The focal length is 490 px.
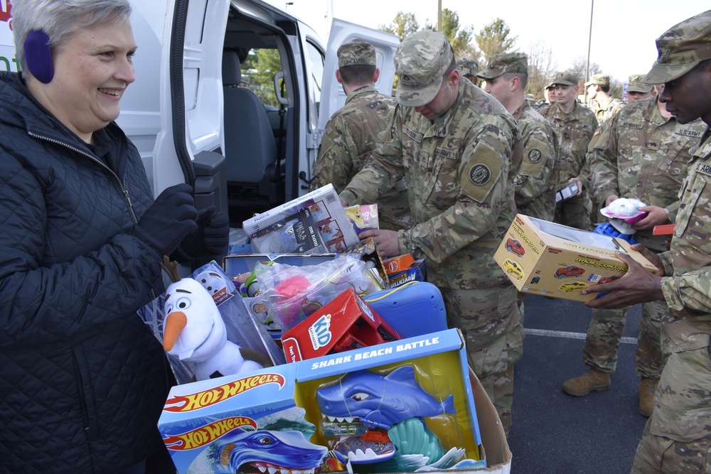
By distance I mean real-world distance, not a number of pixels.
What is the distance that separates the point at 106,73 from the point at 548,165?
2879mm

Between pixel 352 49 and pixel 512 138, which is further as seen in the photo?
pixel 352 49

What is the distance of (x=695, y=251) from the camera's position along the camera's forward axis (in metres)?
1.58

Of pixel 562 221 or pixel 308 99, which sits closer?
pixel 308 99

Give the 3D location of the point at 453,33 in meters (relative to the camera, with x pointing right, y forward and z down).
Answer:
(5.20, 25.89, -10.83)

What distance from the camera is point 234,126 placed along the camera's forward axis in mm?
3836

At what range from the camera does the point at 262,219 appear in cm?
186

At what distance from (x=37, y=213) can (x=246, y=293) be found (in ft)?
2.16

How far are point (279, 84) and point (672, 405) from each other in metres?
4.56

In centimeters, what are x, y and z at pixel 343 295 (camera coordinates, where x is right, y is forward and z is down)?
(-3, 129, 16)

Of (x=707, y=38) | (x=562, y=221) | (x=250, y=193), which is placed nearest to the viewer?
(x=707, y=38)

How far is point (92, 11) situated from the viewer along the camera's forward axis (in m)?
1.15

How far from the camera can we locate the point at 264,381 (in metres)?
1.03

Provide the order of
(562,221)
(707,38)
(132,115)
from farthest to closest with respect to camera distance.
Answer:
(562,221) > (132,115) > (707,38)

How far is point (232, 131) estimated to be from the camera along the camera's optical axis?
3854 mm

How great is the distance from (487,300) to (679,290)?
0.84m

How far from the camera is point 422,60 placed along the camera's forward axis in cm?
192

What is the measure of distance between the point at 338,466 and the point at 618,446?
2310 mm

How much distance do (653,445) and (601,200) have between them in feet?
6.31

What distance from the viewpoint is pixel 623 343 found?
12.8 feet

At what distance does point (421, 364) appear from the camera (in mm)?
1051

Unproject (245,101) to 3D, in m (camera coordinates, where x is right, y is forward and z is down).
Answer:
(-0.85, 3.78, -1.05)

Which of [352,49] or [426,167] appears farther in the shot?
[352,49]
